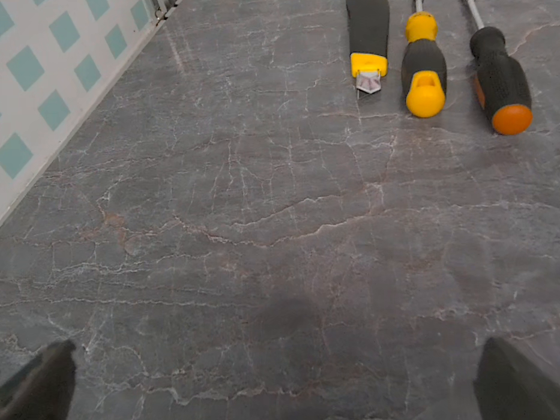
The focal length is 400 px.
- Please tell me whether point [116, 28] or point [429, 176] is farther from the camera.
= point [116, 28]
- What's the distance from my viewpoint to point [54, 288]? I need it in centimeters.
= 25.7
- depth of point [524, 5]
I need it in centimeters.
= 33.5
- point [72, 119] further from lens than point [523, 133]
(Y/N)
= Y.
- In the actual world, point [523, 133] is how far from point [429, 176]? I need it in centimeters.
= 6.9
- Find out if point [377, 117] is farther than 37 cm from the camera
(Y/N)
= N.
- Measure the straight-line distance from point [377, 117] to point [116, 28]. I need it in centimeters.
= 33.8
